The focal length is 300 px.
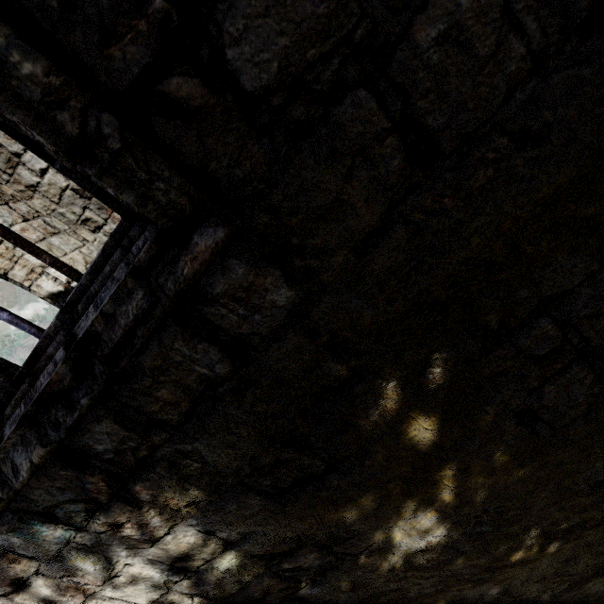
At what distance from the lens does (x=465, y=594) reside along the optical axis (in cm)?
260

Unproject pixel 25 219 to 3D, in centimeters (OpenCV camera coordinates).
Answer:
(-497, -149, 544)

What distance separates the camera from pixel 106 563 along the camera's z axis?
6.24 ft

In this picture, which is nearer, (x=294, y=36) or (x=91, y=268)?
(x=294, y=36)

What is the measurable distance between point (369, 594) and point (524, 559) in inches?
49.6

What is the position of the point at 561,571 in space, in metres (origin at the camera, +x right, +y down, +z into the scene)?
(2.20, 2.29, 2.57)

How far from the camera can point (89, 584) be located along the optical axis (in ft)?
6.55

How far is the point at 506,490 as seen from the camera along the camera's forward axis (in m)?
1.92

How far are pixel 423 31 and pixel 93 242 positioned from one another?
7227 millimetres

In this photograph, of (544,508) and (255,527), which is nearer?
(255,527)

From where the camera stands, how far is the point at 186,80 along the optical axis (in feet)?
2.76

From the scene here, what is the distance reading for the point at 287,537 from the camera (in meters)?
1.96

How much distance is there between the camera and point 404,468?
1.72 m

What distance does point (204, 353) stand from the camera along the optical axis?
1.25 meters

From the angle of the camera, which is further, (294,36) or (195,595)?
(195,595)

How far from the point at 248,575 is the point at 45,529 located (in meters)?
1.32

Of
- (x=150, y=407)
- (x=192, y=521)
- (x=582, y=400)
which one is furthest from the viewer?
(x=192, y=521)

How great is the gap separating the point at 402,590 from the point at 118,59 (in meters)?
3.65

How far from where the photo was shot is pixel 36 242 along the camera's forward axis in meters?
5.24

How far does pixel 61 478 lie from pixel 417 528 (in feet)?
7.04

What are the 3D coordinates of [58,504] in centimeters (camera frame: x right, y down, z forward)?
(-129, 108, 160)

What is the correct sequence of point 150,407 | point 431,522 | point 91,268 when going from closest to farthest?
point 91,268
point 150,407
point 431,522

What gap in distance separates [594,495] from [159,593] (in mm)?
3081
